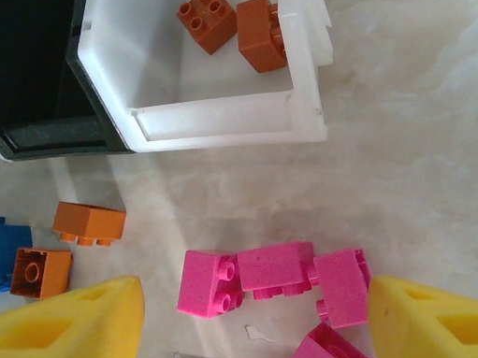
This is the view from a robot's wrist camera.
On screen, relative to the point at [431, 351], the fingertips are higher.
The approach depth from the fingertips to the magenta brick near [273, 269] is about 6.6 centimetres.
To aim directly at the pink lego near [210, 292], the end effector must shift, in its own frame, down.
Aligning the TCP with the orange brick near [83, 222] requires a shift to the left.
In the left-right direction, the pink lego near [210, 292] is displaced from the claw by 2.2 centimetres to the left.
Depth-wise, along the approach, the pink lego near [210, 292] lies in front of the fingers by 6.9 centimetres.
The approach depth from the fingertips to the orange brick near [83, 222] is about 12.0 centimetres.
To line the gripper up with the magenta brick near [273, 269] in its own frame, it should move 0.9 centimetres to the right and 5.3 centimetres down.
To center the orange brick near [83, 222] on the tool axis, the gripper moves 10.6 centimetres to the left and 6.5 centimetres down.
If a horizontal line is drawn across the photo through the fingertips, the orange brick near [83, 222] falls above it.
